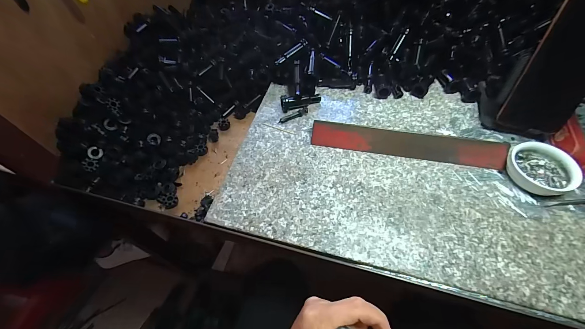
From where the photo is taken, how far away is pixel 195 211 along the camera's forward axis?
14.16 inches

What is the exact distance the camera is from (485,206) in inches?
12.85

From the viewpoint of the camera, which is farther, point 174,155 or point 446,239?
point 174,155

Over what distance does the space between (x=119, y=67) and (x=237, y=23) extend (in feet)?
0.688

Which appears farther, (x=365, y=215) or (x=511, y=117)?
(x=511, y=117)

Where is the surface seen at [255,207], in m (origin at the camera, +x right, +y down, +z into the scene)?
(-0.048, 0.055, 0.335)

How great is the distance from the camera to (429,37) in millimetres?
466

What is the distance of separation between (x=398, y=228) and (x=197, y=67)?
0.401 meters

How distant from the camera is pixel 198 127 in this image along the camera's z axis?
1.409ft

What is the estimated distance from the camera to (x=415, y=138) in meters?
0.370

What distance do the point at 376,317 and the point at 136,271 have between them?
1052 millimetres

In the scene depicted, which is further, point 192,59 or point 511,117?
point 192,59

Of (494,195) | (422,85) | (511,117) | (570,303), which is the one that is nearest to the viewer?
(570,303)

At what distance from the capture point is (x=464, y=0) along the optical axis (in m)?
0.461

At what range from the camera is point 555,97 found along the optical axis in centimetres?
34.8

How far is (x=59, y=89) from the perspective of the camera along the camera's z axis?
1.226ft

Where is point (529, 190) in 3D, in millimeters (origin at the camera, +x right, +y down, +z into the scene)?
(297, 32, 327)

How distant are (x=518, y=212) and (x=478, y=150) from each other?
3.55 inches

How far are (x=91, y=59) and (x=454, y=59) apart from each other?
1.930 ft

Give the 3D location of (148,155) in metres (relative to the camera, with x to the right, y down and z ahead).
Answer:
(-0.214, -0.013, 0.389)

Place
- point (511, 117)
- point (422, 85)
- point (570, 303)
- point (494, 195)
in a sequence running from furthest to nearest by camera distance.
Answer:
point (422, 85)
point (511, 117)
point (494, 195)
point (570, 303)

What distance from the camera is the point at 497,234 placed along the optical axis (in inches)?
12.03

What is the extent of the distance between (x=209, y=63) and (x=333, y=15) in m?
0.237
